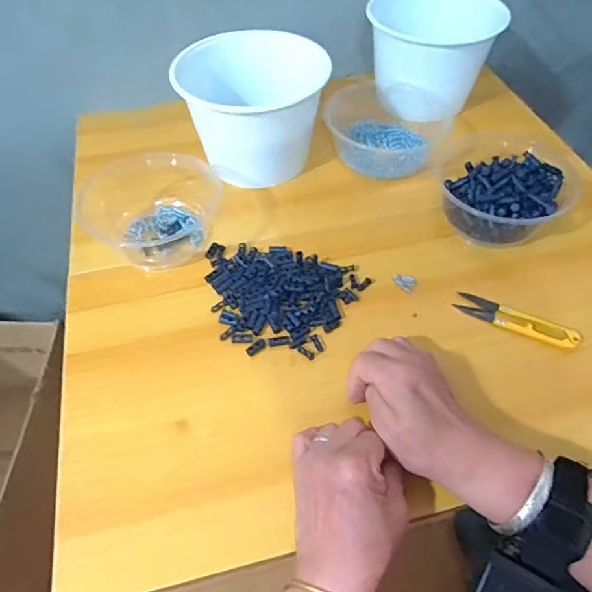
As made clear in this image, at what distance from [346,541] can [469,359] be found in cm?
19.3

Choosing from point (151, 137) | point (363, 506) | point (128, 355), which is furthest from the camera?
point (151, 137)

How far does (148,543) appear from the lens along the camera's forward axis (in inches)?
13.09

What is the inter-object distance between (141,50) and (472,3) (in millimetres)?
398

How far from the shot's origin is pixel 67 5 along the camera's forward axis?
1.863 feet

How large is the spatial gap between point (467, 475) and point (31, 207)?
2.296ft

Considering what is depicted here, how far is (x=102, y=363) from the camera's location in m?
0.403

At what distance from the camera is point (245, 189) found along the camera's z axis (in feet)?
1.790

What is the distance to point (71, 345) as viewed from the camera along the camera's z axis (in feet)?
1.374

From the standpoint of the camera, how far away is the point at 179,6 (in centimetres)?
59.1

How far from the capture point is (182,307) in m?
0.448

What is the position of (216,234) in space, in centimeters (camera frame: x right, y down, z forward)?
(-8.2, -6.4, 50.5)

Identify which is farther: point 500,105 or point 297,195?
point 500,105

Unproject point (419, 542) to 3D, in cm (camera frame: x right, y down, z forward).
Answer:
(18.1, 36.4, 72.5)

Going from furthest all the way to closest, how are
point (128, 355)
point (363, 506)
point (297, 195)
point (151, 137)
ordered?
point (151, 137)
point (297, 195)
point (128, 355)
point (363, 506)

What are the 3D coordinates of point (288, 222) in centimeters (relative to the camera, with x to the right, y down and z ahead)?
(-0.8, -7.6, 50.9)

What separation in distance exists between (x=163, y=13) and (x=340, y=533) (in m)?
0.602

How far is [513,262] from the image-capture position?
0.471 metres

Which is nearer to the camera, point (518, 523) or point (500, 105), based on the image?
point (518, 523)

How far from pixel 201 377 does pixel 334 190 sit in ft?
0.830

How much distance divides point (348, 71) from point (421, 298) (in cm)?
36.8

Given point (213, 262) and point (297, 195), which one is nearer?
point (213, 262)

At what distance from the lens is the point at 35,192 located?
2.341 ft
